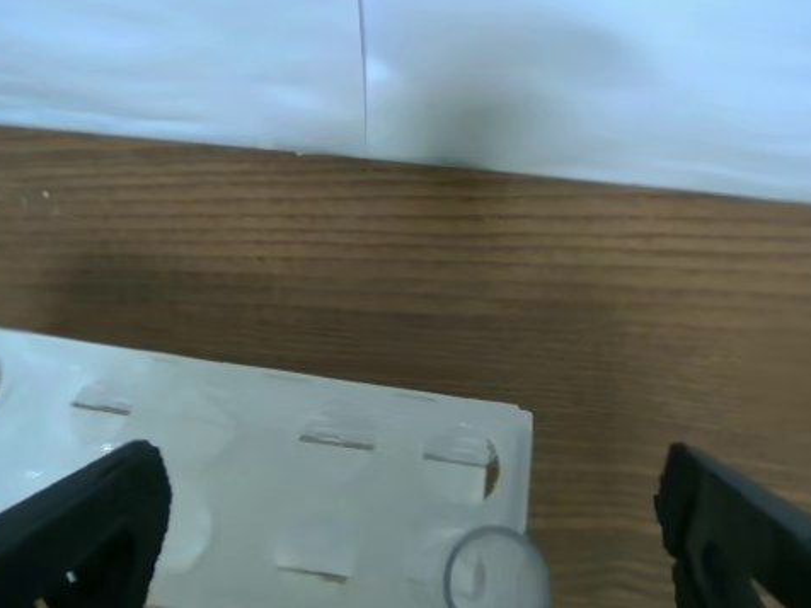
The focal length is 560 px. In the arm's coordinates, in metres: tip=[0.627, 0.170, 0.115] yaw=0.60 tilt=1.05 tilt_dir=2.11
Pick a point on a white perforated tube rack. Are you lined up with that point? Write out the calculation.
White perforated tube rack: pixel (339, 477)
Going straight down, the gripper lands at: (412, 496)
Error right in the picture ≈ -0.017 m
Error up in the picture ≈ 0.003 m
Picture right, in the arm's axes = (cos(yaw), sin(yaw)) = (cos(0.60), sin(0.60)) = (0.825, 0.565)
Picture up, in the arm's axes = (-sin(yaw), cos(yaw)) = (-0.565, 0.825)
Move = error right × picture right + error up × picture up = -0.017 × (0.825, 0.565) + 0.003 × (-0.565, 0.825) = (-0.016, -0.007) m
Goal = tip + move = (0.627, 0.170) + (-0.016, -0.007) = (0.611, 0.163) m
Distance to move = √((-0.016)² + (-0.007)²) = 0.017 m
Lined up (within 0.02 m)? 0.017 < 0.02, so yes
